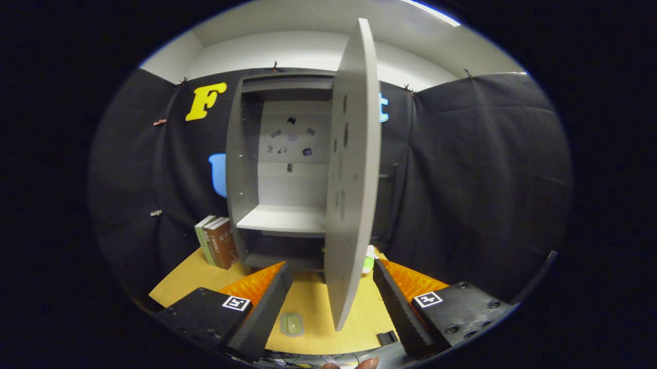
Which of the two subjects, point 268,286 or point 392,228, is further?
point 392,228

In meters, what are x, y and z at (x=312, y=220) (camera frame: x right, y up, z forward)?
(-0.041, -0.065, 0.323)

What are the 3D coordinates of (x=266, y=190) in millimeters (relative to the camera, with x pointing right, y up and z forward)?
(-162, 1, 386)

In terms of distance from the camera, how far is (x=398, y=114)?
542 mm

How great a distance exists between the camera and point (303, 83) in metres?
0.236

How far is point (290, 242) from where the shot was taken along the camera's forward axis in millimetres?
382

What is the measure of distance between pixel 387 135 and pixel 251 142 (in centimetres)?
45.8

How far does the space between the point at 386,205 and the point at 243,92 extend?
0.612 metres

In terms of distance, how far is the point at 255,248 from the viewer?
34.2cm

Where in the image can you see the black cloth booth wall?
(477, 169)

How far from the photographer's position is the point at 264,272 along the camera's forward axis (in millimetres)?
113

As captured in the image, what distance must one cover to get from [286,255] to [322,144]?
0.299 metres

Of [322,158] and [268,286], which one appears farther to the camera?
[322,158]

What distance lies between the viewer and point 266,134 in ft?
1.149

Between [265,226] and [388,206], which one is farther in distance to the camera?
[388,206]

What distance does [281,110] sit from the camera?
1.106 feet

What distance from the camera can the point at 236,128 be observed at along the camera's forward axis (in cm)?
24.4

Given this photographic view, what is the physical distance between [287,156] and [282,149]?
0.022 meters

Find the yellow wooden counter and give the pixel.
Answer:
(313, 312)
